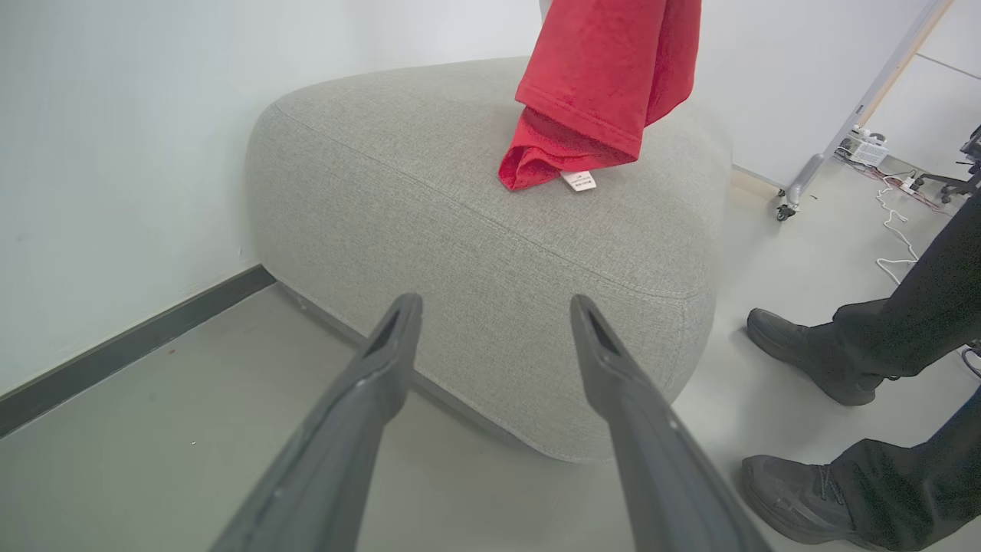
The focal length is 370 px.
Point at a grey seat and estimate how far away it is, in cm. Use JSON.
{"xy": [490, 229], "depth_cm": 33.5}
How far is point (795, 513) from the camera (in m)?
0.495
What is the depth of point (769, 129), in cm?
133.1
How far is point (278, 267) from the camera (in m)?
0.487
